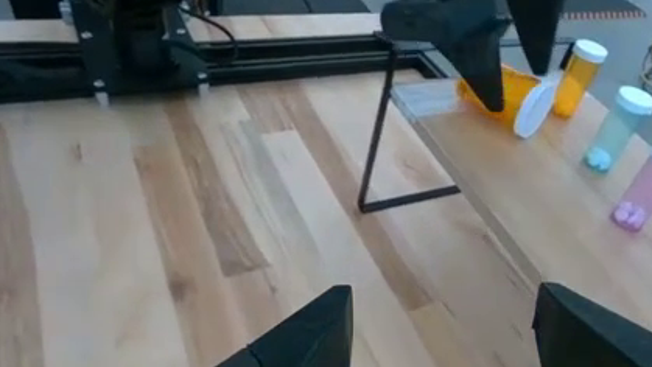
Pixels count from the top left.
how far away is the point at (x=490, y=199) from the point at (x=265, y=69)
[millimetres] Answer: Approximately 416 mm
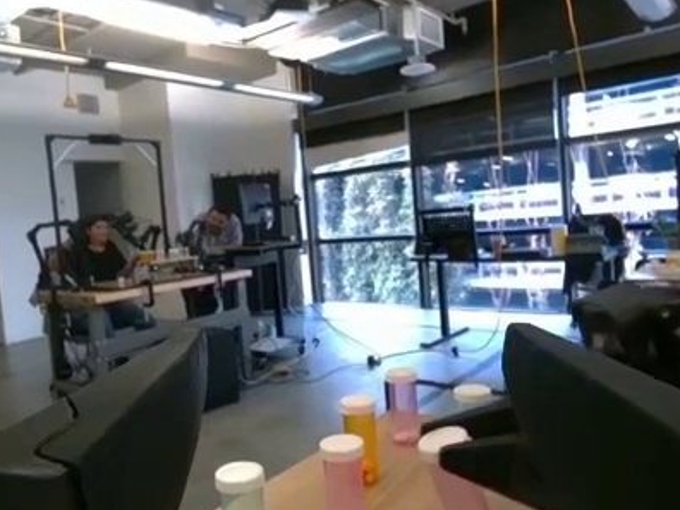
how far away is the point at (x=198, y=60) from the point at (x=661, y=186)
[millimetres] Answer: Approximately 3816 mm
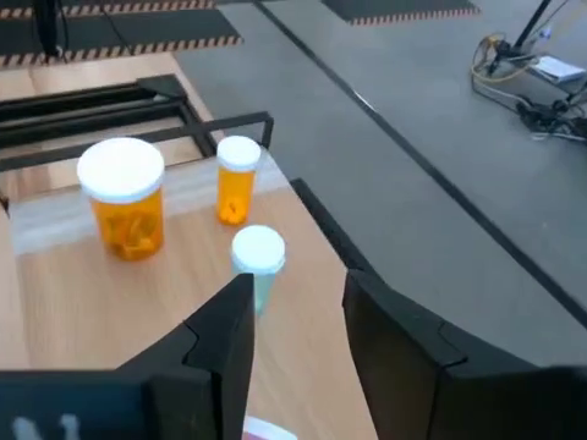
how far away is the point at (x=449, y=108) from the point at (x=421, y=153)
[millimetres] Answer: Approximately 534 mm
